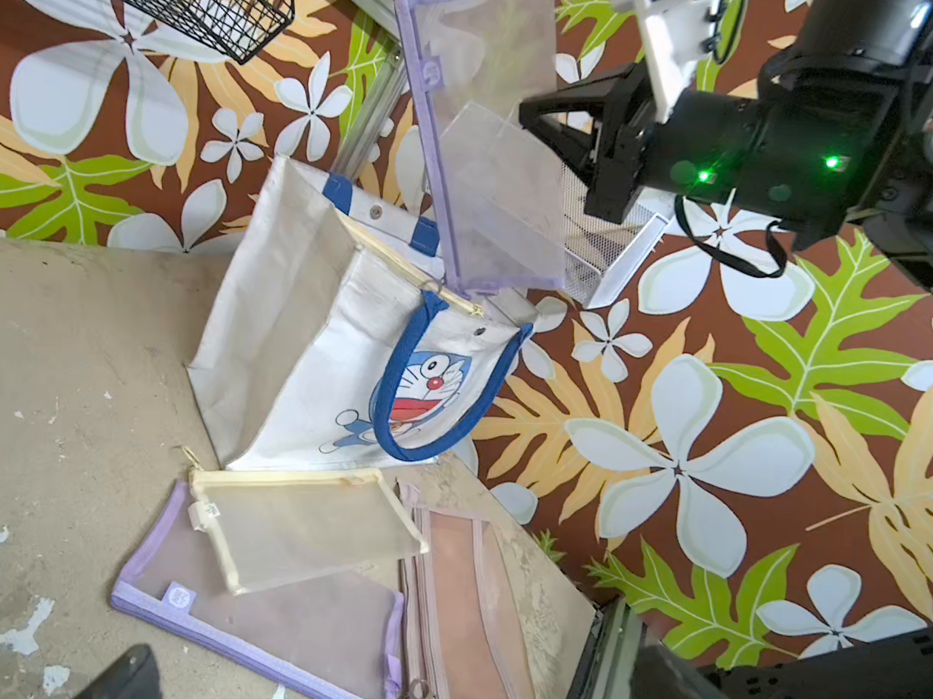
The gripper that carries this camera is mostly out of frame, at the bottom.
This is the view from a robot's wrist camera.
1. what is distance of the purple pouch located at <314, 631> to the camera
[1] 20cm
[2] 40cm
[2] 40cm
2. Approach-axis distance from fingertips to the pink pouch located at <467, 697>, please.
[1] 12cm
[2] 20cm
[2] 20cm
3. What distance lies between the canvas bag located at <339, 341> and the tips of the gripper?
[1] 66cm
[2] 47cm
[3] 34cm
[4] 24cm
[3] 34cm
4. To get the tool pointing straight at the pink pouch located at <467, 697>, which way do I go and by how much?
[1] 6cm to the left, 30cm down
[2] 6cm to the right, 30cm up
[3] 6cm to the right, 30cm down
[4] 6cm to the left, 30cm up
[3] 6cm to the right, 30cm down
5. Relative to my gripper, is the purple pouch located at <314, 631> on the left or the right?
[1] left
[2] right
[1] left
6. Is the blue handle located at <433, 304> sitting left or right of the fingertips?
[1] right
[2] left
[1] right
